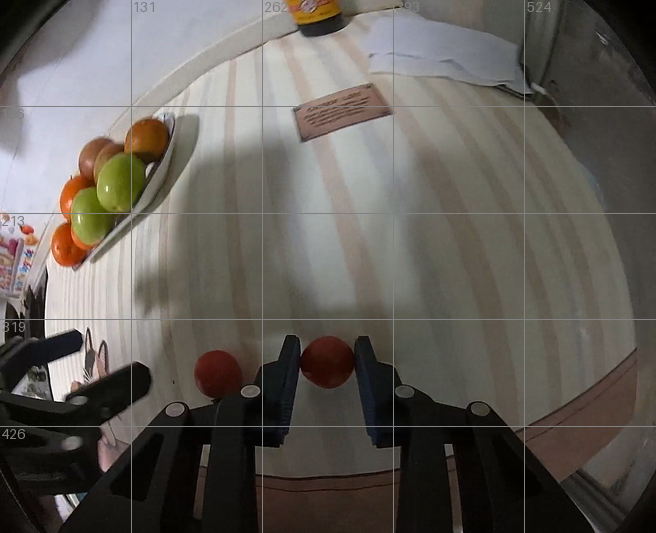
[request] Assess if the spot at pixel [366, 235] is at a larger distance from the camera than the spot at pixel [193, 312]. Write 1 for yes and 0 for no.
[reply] 0
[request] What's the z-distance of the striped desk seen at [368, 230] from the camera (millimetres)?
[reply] ~150 mm
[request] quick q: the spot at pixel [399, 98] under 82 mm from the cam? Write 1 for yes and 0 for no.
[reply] 0
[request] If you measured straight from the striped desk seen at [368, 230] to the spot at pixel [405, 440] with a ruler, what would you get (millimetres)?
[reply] ~117 mm
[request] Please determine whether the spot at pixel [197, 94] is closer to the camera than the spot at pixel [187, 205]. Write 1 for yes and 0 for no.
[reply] 0
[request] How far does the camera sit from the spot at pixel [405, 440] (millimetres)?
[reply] ~62 mm
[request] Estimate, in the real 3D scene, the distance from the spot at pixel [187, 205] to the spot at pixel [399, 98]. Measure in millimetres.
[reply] ~207 mm
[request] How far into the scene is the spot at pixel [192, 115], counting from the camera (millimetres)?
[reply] ~240 mm
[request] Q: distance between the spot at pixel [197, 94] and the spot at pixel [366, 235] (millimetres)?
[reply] ~325 mm
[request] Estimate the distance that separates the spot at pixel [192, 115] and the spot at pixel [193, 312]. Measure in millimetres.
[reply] ~251 mm
